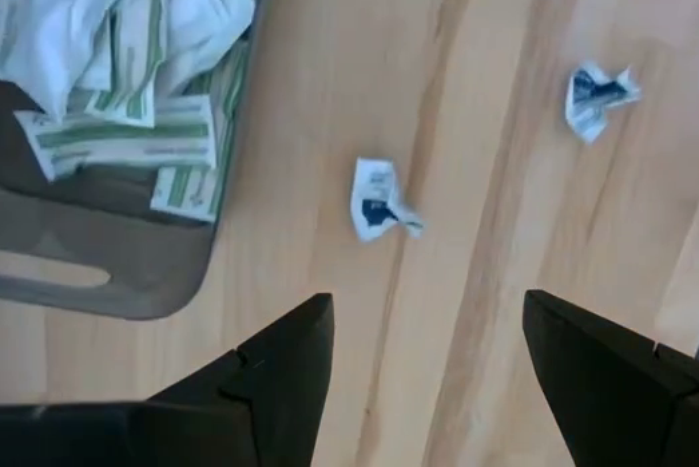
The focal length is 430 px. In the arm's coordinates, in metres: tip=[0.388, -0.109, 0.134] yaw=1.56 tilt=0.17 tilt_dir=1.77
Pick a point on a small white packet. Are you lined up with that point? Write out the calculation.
Small white packet: at (377, 208)
Where the gripper would land: (364, 192)
Gap right in the image ≈ 0.007 m
Gap up in the image ≈ -0.009 m
Image right, in the arm's axes = (cos(yaw), sin(yaw)) = (cos(1.56), sin(1.56)) = (0.011, 1.000)
Image up, in the arm's axes = (-sin(yaw), cos(yaw)) = (-1.000, 0.011)
Move = gap right × image right + gap up × image up = 0.007 × (0.011, 1.000) + (-0.009) × (-1.000, 0.011) = (0.009, 0.007) m
Target = tip + move = (0.388, -0.109) + (0.009, 0.007) = (0.397, -0.102) m
Distance to move = √(0.009² + 0.007²) = 0.011 m
Lined up (within 0.02 m)? 0.011 < 0.02, so yes
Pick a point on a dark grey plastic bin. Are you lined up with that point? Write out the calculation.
Dark grey plastic bin: at (80, 220)
Where the gripper would land: (364, 192)
Gap right in the image ≈ -0.146 m
Gap up in the image ≈ -0.009 m
Image right, in the arm's axes = (cos(yaw), sin(yaw)) = (cos(1.56), sin(1.56)) = (0.011, 1.000)
Image up, in the arm's axes = (-sin(yaw), cos(yaw)) = (-1.000, 0.011)
Move = gap right × image right + gap up × image up = -0.146 × (0.011, 1.000) + (-0.009) × (-1.000, 0.011) = (0.007, -0.146) m
Target = tip + move = (0.388, -0.109) + (0.007, -0.146) = (0.395, -0.255) m
Distance to move = √(0.007² + (-0.146)²) = 0.146 m
Lined up (within 0.02 m)? 0.146 ≥ 0.02, so no
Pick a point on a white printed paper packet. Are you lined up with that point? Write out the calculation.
White printed paper packet: at (86, 141)
Where the gripper would land: (364, 192)
Gap right in the image ≈ -0.129 m
Gap up in the image ≈ 0.032 m
Image right, in the arm's axes = (cos(yaw), sin(yaw)) = (cos(1.56), sin(1.56)) = (0.011, 1.000)
Image up, in the arm's axes = (-sin(yaw), cos(yaw)) = (-1.000, 0.011)
Move = gap right × image right + gap up × image up = -0.129 × (0.011, 1.000) + 0.032 × (-1.000, 0.011) = (-0.033, -0.129) m
Target = tip + move = (0.388, -0.109) + (-0.033, -0.129) = (0.355, -0.238) m
Distance to move = √((-0.033)² + (-0.129)²) = 0.133 m
Lined up (within 0.02 m)? 0.133 ≥ 0.02, so no
